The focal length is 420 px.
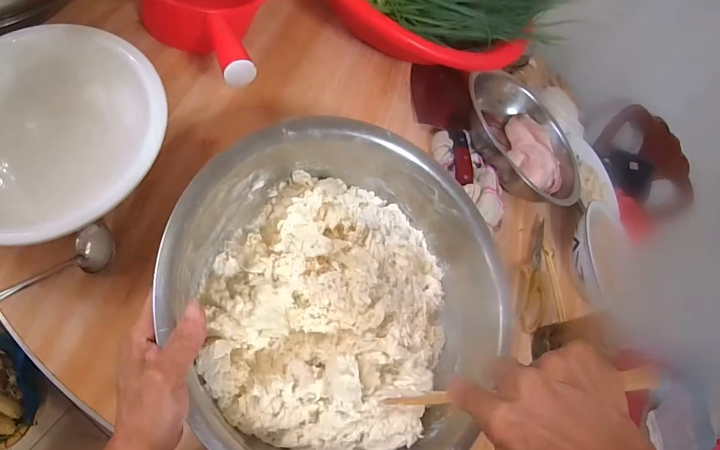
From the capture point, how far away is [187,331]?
274 mm

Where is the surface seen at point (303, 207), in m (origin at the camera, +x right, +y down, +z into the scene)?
(-0.057, -0.018, 0.426)

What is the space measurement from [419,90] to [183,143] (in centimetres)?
42.0

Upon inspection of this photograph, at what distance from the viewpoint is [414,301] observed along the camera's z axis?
44.5 cm

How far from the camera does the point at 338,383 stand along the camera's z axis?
0.333 metres

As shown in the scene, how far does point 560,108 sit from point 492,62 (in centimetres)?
36.9

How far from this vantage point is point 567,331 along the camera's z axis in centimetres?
56.9

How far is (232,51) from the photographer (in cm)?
41.7

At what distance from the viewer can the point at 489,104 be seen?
0.757 m

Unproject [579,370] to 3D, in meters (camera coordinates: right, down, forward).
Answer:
(0.137, 0.079, 0.217)

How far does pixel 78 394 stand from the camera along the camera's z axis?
31.7 cm

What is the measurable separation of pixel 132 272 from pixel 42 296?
0.100 m

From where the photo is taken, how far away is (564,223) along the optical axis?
2.667 ft

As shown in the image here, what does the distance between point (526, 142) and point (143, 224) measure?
2.173 ft

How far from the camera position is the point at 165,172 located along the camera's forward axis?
44.6 cm

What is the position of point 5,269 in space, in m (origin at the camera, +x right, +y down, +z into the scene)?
(-0.352, 0.043, 0.314)

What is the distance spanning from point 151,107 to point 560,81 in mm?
1079

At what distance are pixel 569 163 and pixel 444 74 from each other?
11.81 inches
